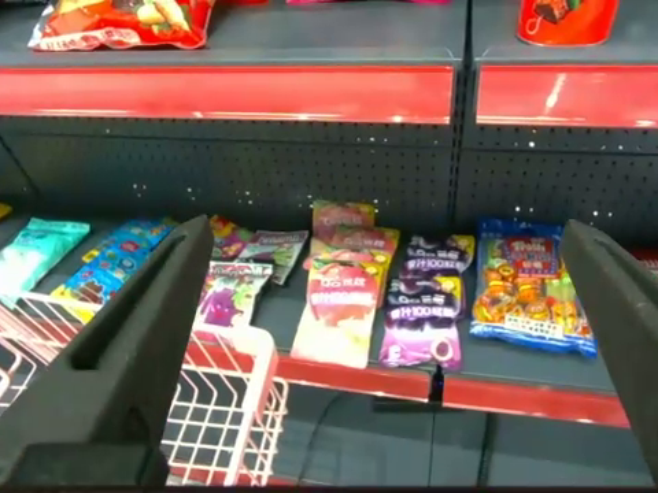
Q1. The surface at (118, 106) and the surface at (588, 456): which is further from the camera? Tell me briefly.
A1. Looks like the surface at (588, 456).

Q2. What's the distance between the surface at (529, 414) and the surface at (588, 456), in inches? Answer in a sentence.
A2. It's about 16.5 inches.

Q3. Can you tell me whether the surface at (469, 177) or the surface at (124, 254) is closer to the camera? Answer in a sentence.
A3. The nearer one is the surface at (469, 177).

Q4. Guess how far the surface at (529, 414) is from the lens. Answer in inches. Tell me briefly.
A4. 22.1 inches from the camera.

